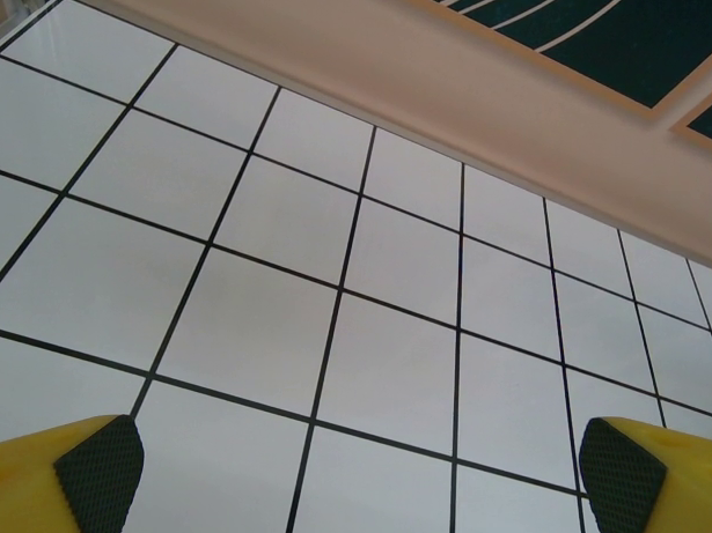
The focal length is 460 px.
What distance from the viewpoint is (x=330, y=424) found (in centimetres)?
28.6

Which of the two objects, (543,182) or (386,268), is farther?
(543,182)

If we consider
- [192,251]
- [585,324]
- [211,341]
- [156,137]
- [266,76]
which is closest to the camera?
[211,341]

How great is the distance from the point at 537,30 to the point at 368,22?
151 millimetres

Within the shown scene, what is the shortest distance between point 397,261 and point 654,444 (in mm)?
302

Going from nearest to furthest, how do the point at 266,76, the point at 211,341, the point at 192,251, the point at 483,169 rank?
the point at 211,341, the point at 192,251, the point at 266,76, the point at 483,169

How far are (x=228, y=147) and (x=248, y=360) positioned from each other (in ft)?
0.606

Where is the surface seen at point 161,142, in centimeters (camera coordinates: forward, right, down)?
(35.6, -15.2, -9.7)

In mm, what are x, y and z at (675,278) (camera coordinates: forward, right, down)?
(505, 355, 13)

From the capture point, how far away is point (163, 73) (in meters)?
0.396

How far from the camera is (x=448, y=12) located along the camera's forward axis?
40.3cm

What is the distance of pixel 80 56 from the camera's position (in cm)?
37.3

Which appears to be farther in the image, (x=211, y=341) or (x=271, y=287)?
(x=271, y=287)

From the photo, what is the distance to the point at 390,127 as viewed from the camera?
465mm

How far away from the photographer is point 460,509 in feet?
0.936

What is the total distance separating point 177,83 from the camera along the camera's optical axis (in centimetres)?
39.5

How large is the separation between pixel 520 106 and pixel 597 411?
0.972 feet

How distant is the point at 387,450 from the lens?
0.949 ft

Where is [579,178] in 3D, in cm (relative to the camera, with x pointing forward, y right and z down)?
(51.6, 25.2, -9.9)

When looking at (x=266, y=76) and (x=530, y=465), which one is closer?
(x=530, y=465)

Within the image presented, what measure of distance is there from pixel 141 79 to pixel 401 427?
348 millimetres

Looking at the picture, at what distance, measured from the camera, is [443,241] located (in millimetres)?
408

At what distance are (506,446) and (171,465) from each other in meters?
0.220
